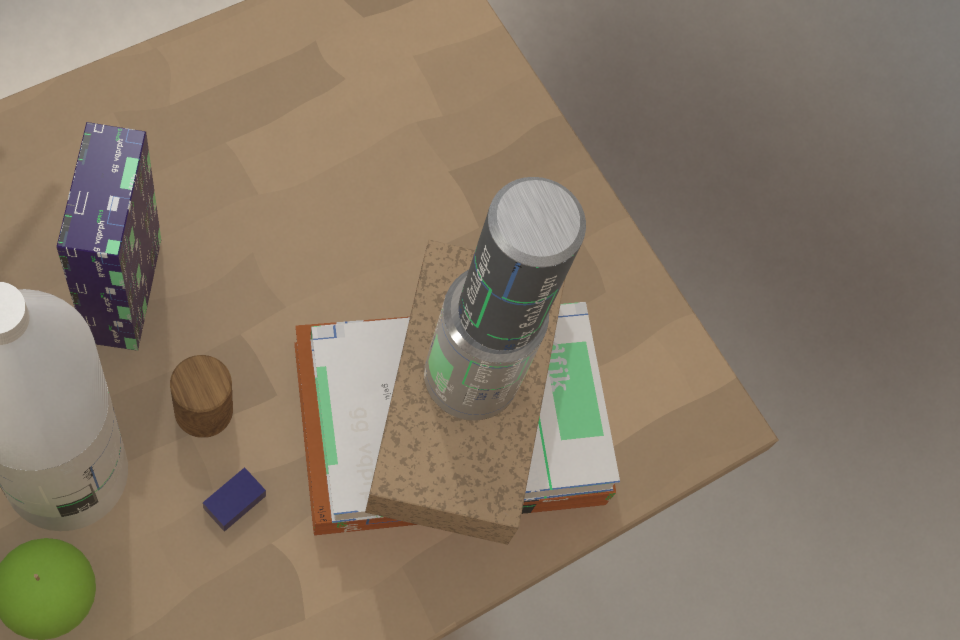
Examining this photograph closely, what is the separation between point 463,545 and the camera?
3.560ft

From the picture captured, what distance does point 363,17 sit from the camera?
1.24m

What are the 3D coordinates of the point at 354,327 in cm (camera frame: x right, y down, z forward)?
(-9.1, 0.5, 107.3)

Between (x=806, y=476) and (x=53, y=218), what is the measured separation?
111.6 centimetres

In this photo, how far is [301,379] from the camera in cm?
107.7

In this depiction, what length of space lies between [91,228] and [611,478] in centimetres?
39.9

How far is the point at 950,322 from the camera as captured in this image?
2027mm

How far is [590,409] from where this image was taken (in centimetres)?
107.5

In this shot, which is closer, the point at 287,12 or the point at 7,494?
the point at 7,494

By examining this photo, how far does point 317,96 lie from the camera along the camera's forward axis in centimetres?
120.8

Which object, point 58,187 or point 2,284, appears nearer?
point 2,284

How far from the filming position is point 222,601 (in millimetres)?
1046

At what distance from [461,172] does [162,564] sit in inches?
15.41

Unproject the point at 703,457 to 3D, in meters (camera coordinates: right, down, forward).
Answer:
(0.172, 0.106, 1.137)

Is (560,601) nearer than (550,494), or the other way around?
(550,494)

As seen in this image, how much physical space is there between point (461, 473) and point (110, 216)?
0.29 m

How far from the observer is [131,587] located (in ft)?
3.41
